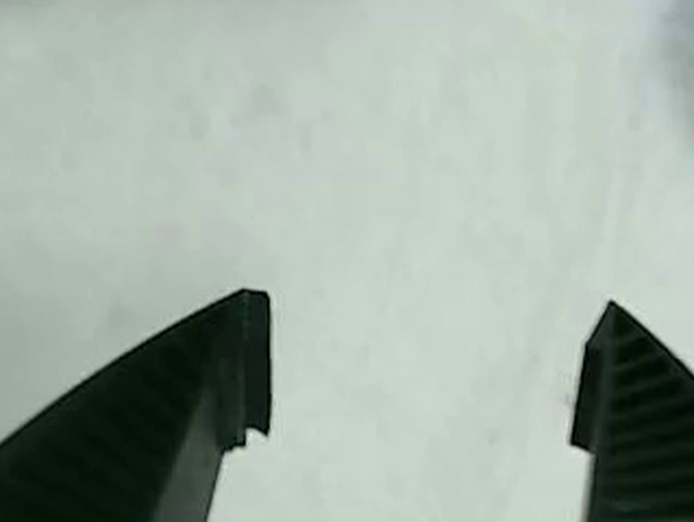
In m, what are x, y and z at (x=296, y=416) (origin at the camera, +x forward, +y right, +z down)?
(0.213, -0.011, 0.033)

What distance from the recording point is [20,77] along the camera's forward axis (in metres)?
0.183

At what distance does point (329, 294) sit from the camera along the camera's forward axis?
0.202 metres

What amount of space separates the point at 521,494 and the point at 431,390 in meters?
0.033

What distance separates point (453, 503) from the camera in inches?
8.77

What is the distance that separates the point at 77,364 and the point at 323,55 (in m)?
0.084

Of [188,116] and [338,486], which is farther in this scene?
[338,486]

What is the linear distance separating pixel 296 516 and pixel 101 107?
0.101 metres

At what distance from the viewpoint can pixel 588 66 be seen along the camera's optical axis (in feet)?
0.601

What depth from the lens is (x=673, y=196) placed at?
0.636 feet

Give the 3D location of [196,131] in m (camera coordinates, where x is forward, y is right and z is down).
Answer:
(0.187, -0.029, -0.025)

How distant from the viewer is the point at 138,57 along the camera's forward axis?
0.181 m

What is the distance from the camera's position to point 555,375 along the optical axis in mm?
210

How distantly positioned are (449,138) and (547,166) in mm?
20

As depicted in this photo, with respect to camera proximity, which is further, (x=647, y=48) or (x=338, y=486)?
(x=338, y=486)

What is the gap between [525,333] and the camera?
0.206 m

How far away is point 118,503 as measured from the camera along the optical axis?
9.4 cm

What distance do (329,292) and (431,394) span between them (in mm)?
32

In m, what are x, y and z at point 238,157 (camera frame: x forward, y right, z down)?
(0.190, -0.021, -0.020)
